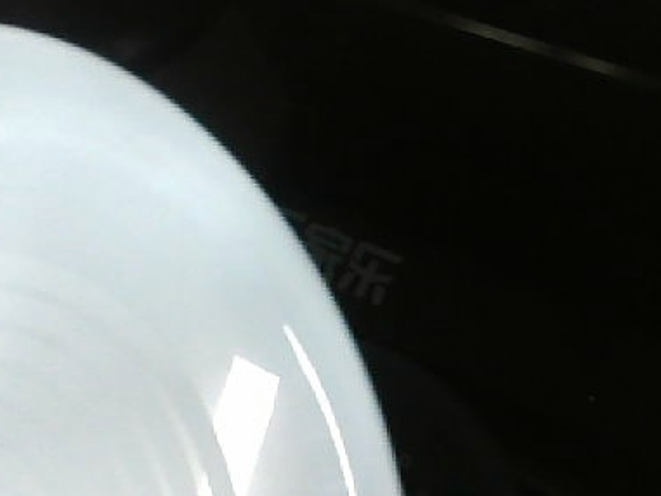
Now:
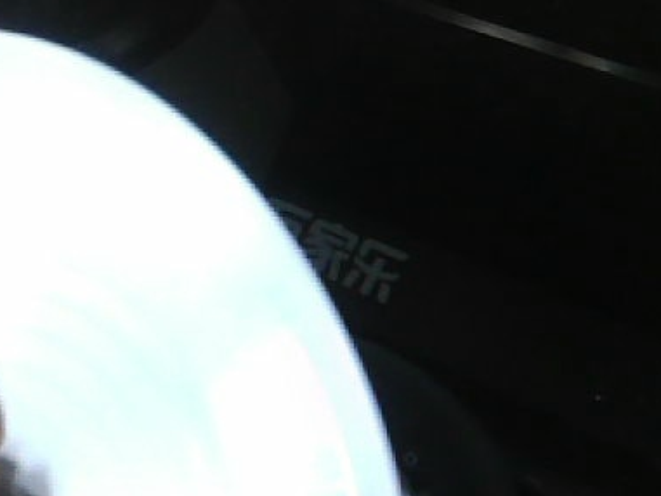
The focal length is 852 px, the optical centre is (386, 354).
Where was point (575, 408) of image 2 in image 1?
[569, 408]
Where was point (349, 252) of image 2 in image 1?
[343, 255]
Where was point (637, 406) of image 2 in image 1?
[632, 406]
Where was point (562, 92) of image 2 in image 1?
[556, 94]
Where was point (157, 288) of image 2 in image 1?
[151, 292]
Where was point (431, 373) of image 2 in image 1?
[426, 374]
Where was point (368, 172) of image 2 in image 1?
[363, 175]
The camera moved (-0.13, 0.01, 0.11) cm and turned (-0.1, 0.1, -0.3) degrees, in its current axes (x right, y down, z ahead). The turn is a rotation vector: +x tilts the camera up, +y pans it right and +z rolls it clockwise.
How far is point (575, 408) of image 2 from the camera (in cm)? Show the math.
Same point in image 1: (569, 408)
Lens distortion: small
With the camera's turn undone = (569, 408) rotated by (0.1, -0.1, 0.3) degrees = (567, 407)
Parallax in x = 567 - 575 = -8 px, too small to triangulate
Estimated depth ≈ 20.8 cm
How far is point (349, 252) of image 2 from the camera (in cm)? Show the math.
Same point in image 1: (343, 255)
Lens distortion: small
With the camera's turn undone = (343, 255) rotated by (0.1, -0.1, 0.3) degrees = (342, 253)
Parallax in x = 342 - 349 = -7 px, too small to triangulate
Estimated depth ≈ 22.6 cm
